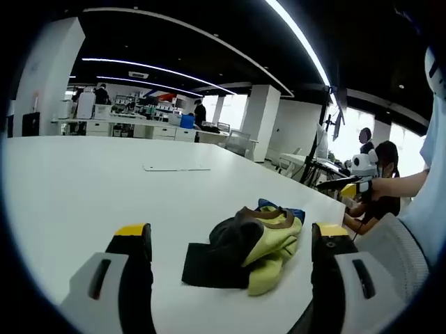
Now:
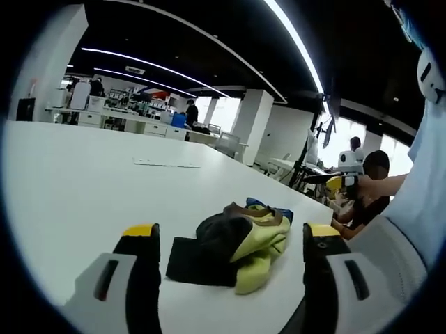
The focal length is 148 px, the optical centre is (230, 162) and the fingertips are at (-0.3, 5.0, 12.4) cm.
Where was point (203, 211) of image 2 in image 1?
[214, 215]
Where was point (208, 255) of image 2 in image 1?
[221, 259]
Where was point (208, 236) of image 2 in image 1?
[221, 241]
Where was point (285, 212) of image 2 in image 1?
[297, 213]
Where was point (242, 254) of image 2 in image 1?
[253, 258]
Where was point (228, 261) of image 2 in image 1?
[241, 266]
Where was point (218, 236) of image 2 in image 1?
[230, 241]
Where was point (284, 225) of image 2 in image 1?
[296, 226]
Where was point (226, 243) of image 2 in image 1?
[238, 248]
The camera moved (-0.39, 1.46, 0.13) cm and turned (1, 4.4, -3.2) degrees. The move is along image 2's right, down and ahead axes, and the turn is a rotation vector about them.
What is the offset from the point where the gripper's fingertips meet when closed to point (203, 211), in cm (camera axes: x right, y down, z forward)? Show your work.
Match in image 1: (214, 215)
Lens distortion: small
Corrected for the turn = (214, 215) rotated by (-1, -4.4, 3.2) degrees = (199, 217)
Parallax in y = 217 - 211 = 6 px, too small to triangulate
Estimated depth ~ 32.2 cm
Right of the camera ~ -6.2 cm
Down from the camera ~ 11.3 cm
Offset = (right, down, depth) - fingertips = (-6.2, 11.3, 32.2) - (-0.3, 5.0, 12.4) = (-5.9, 6.3, 19.8) cm
Is that point where the fingertips would close? no
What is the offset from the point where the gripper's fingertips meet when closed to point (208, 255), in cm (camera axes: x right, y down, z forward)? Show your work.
Match in image 1: (221, 259)
Lens distortion: too large to triangulate
Estimated depth ~ 17.3 cm
Right of the camera ~ -3.1 cm
Down from the camera ~ 12.7 cm
Offset = (right, down, depth) - fingertips = (-3.1, 12.7, 17.3) - (-0.3, 5.0, 12.4) = (-2.8, 7.7, 4.9) cm
Is that point where the fingertips would close? no
